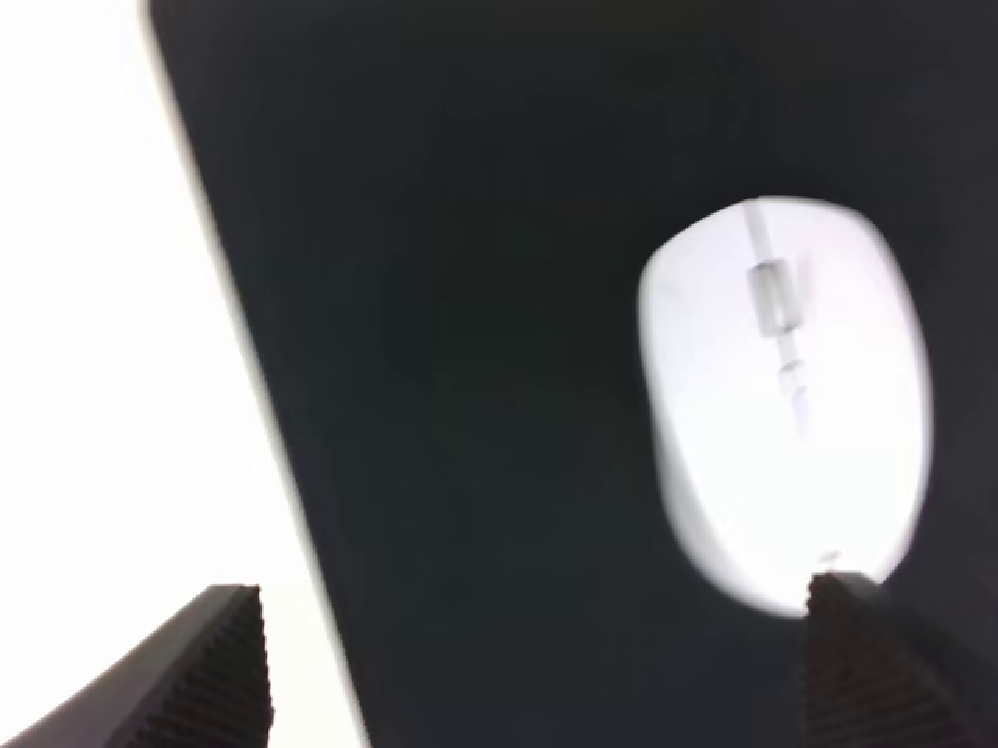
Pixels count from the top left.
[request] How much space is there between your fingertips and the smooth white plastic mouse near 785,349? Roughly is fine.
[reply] 12 centimetres
